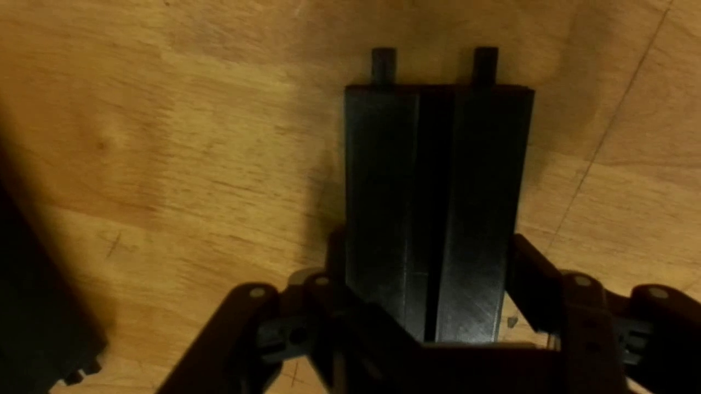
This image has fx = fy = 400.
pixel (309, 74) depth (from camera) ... 150 mm.
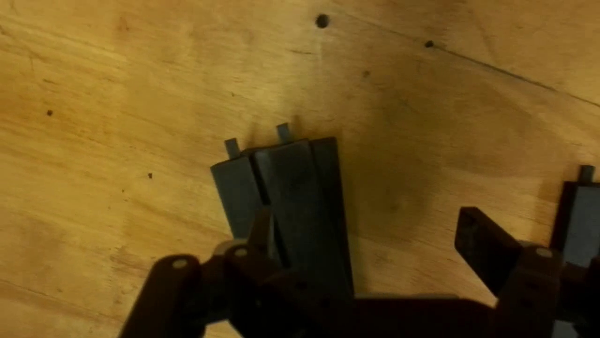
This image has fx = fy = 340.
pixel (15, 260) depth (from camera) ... 308 mm.
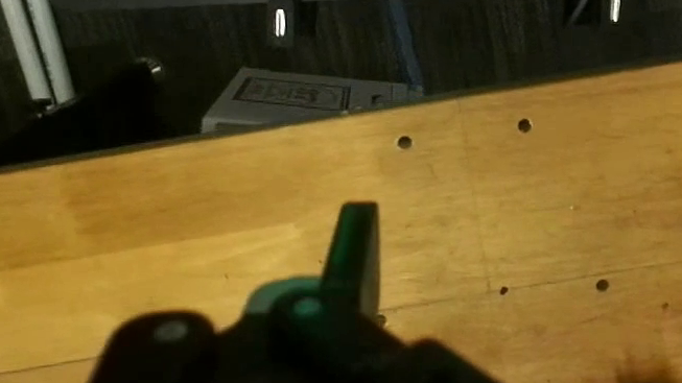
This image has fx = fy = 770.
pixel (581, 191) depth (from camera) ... 508 mm.
